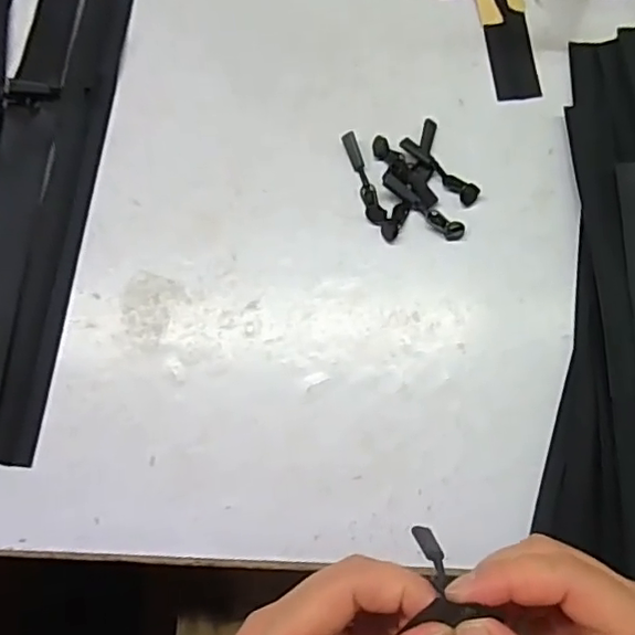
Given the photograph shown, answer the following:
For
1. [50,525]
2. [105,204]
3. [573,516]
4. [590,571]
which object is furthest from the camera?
[105,204]

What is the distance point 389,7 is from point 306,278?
20.8cm

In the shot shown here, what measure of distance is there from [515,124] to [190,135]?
0.217 meters

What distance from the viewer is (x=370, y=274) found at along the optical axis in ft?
1.329

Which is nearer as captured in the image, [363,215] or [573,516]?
[573,516]

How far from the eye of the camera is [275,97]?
1.481 ft

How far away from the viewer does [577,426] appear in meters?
0.358

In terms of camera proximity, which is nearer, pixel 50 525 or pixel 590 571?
pixel 590 571

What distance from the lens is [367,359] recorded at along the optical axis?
39.1cm

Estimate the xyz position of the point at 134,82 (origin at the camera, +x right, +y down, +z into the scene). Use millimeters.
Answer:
(-119, -155, 459)

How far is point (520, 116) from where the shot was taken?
0.424 metres

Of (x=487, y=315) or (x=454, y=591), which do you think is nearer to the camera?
(x=454, y=591)

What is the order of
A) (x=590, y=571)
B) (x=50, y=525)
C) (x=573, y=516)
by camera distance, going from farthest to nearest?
(x=50, y=525) > (x=573, y=516) > (x=590, y=571)

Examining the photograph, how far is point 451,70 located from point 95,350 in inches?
11.72

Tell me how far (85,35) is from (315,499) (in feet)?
1.144

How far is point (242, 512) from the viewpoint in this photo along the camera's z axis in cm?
37.4

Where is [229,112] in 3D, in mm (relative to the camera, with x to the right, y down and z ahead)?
(-56, -136, 451)

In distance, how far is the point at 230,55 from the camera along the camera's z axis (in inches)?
18.26

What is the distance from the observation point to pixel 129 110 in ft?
1.486

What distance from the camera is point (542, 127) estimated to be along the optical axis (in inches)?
16.57

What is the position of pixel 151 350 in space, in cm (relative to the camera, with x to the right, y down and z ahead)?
(-9.9, 2.3, 40.5)

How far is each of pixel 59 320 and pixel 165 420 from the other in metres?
0.094

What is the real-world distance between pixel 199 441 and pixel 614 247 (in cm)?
28.1
